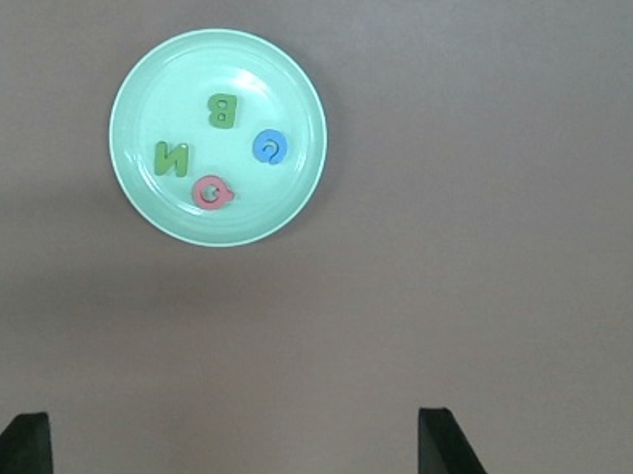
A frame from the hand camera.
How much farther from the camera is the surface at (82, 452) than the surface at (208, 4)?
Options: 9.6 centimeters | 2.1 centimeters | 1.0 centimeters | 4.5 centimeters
9.6 centimeters
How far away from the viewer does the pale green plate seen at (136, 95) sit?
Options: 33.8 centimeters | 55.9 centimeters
55.9 centimeters
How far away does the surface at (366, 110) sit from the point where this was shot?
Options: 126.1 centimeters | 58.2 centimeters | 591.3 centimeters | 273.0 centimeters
58.2 centimeters
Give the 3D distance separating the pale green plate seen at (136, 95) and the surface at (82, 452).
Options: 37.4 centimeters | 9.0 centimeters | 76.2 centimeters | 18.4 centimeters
37.4 centimeters
